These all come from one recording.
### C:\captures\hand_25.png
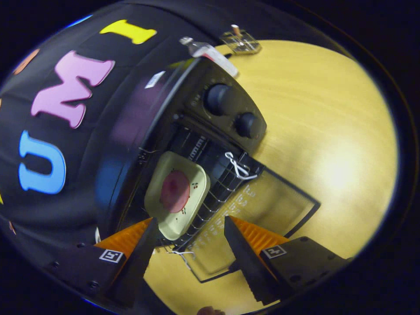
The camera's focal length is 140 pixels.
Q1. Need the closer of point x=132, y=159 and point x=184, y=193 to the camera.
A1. Point x=132, y=159.

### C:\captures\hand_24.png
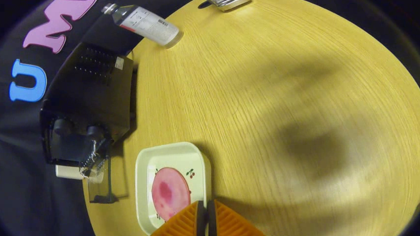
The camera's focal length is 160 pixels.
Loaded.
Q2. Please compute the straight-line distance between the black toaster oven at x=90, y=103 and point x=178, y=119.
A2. 16.3 centimeters.

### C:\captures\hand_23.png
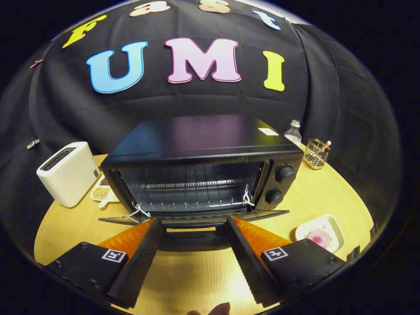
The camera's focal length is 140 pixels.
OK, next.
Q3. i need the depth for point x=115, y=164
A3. 17.4 centimeters.

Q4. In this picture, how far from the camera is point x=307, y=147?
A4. 51.2 centimeters.

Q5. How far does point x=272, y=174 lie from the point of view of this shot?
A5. 23.4 centimeters.

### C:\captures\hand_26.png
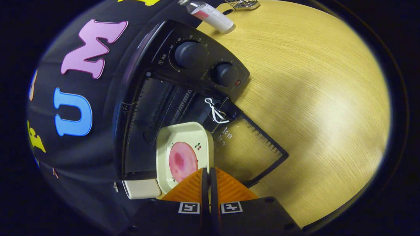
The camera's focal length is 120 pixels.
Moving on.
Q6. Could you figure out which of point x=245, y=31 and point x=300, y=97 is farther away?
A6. Point x=245, y=31.

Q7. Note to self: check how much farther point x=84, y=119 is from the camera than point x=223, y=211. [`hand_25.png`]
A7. 14.3 centimeters.

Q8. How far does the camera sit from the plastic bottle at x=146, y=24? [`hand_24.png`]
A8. 24.2 centimeters.

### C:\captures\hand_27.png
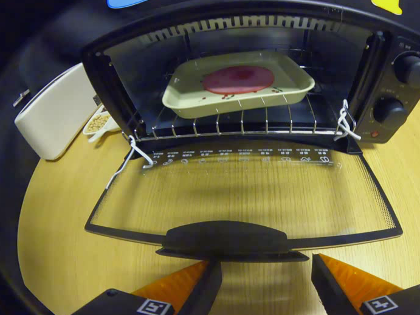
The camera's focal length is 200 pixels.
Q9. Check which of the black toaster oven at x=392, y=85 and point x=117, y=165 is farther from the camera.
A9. Point x=117, y=165.

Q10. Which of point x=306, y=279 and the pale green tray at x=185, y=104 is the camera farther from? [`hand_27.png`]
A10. The pale green tray at x=185, y=104.

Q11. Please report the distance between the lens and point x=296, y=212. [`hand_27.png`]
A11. 17.3 centimeters.

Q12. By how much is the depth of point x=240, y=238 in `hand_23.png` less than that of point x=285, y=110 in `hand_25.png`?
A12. 14.1 centimeters.

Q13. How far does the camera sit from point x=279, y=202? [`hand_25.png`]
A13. 20.3 centimeters.

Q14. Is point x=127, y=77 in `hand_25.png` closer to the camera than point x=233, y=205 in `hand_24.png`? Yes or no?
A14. No.

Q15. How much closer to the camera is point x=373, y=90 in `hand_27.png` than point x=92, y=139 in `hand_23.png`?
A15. 45.7 centimeters.

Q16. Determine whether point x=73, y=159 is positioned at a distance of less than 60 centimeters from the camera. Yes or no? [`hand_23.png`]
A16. Yes.

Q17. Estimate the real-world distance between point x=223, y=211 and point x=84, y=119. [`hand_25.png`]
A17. 63.0 centimeters.

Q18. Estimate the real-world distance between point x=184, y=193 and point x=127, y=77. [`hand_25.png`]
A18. 59.3 centimeters.

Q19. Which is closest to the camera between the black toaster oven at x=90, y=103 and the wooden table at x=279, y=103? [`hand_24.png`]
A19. The wooden table.

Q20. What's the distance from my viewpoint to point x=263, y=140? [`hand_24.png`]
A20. 14.9 centimeters.

